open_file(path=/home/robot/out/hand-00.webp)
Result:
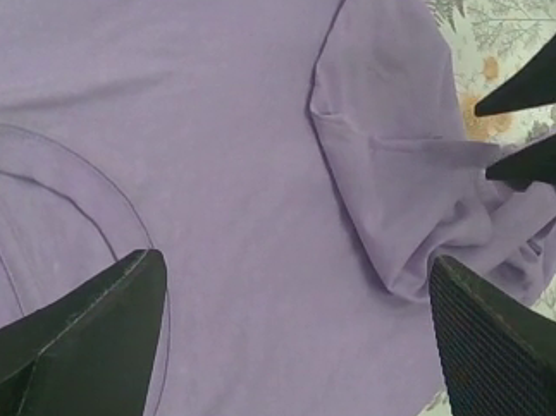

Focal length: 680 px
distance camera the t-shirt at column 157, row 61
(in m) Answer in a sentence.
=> The camera sees the t-shirt at column 157, row 61 at a depth of 0.36 metres.
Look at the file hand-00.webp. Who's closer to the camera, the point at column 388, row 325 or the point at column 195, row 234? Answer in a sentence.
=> When the point at column 388, row 325 and the point at column 195, row 234 are compared by distance to the camera, the closer is the point at column 195, row 234.
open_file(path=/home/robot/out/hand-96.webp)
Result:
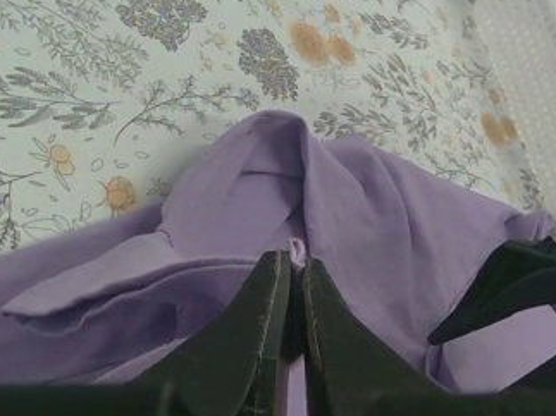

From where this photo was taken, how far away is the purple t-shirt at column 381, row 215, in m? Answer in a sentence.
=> In this image, the depth of the purple t-shirt at column 381, row 215 is roughly 0.49 metres.
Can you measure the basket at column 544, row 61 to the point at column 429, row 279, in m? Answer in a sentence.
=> The estimated distance from the point at column 429, row 279 to the basket at column 544, row 61 is 0.32 metres.
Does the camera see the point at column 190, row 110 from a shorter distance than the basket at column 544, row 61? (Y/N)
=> Y
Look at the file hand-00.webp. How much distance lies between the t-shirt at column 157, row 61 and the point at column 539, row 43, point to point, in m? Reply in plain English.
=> Straight-line distance, the t-shirt at column 157, row 61 to the point at column 539, row 43: 0.39 metres.
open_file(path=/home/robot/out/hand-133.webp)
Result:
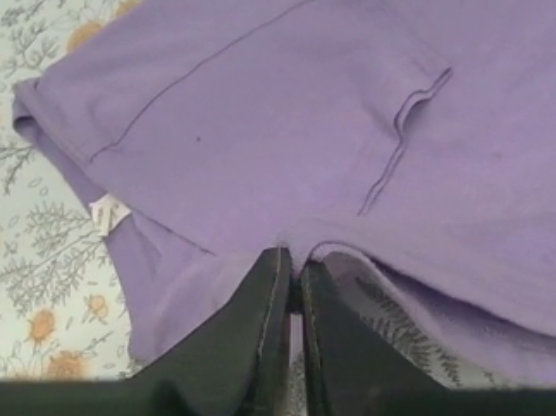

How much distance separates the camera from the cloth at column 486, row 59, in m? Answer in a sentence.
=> The camera's distance to the cloth at column 486, row 59 comes out to 0.40 metres.
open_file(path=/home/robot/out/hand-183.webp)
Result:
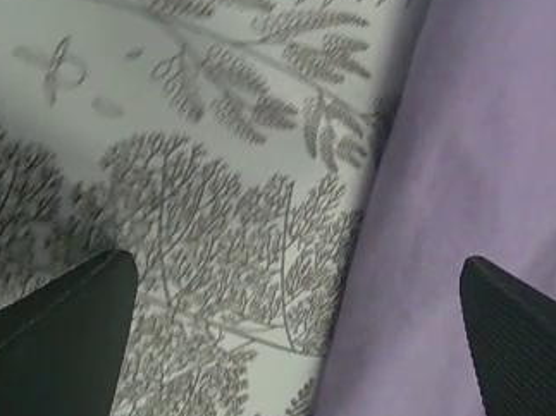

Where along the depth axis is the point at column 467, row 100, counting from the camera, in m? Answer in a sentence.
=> The camera's distance to the point at column 467, row 100 comes out to 0.16 metres.
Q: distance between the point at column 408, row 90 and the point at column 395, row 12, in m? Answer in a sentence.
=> In the real scene, the point at column 408, row 90 and the point at column 395, row 12 are separated by 0.02 metres, point to point.
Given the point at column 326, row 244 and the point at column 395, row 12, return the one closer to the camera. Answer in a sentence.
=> In the depth comparison of the point at column 326, row 244 and the point at column 395, row 12, the closer one is the point at column 395, row 12.
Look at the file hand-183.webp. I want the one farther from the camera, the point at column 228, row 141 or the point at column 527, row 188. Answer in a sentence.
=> From the camera's viewpoint, the farther of the point at column 228, row 141 and the point at column 527, row 188 is the point at column 527, row 188.
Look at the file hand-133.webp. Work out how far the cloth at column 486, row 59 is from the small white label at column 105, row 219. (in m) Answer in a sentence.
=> The vector from the cloth at column 486, row 59 to the small white label at column 105, row 219 has a length of 0.27 metres.
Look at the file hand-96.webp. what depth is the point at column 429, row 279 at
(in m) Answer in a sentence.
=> The camera sees the point at column 429, row 279 at a depth of 0.51 metres.
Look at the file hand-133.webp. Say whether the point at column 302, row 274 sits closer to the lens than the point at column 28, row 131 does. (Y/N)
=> Y
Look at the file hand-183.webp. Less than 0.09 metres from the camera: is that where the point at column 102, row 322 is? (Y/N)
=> N
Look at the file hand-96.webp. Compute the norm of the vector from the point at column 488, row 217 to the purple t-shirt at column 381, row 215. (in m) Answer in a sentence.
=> The distance separating the point at column 488, row 217 and the purple t-shirt at column 381, row 215 is roughly 0.15 metres.
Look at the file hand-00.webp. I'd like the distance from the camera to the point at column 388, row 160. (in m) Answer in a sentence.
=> The point at column 388, row 160 sits 0.45 metres from the camera.
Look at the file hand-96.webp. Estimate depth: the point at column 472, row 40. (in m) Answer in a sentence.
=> The z-distance from the camera to the point at column 472, row 40 is 0.75 metres.
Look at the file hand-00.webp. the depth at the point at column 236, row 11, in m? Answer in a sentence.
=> The depth of the point at column 236, row 11 is 0.39 metres.
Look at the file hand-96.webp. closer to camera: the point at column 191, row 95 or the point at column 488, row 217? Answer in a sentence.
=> Looking at the point at column 191, row 95 and the point at column 488, row 217, the camera sits closer to the point at column 191, row 95.
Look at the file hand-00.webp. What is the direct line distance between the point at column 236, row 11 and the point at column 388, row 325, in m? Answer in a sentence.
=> The direct distance between the point at column 236, row 11 and the point at column 388, row 325 works out to 0.23 metres.
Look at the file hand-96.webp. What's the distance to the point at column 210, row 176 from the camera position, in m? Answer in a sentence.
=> Looking through the camera, the point at column 210, row 176 is about 0.38 metres away.
